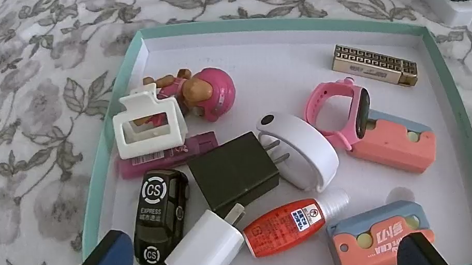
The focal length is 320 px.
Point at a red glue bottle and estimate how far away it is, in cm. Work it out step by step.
Pixel: (291, 225)
Endpoints: (247, 245), (348, 195)
Size in pixels = sqrt((348 - 247)^2 + (245 - 195)^2) = 113 px
Real size: about 7.5 cm
Depth = focal length * real size / size in pixels = 320 * 7.5 / 113 = 21.2 cm
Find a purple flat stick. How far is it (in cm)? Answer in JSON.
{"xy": [166, 156], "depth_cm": 23.4}
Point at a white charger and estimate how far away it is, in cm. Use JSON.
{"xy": [208, 249], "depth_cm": 17.2}
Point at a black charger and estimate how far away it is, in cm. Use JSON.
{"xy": [234, 176], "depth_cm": 20.6}
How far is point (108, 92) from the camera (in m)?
0.286
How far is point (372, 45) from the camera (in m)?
0.304
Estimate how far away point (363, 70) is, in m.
0.277
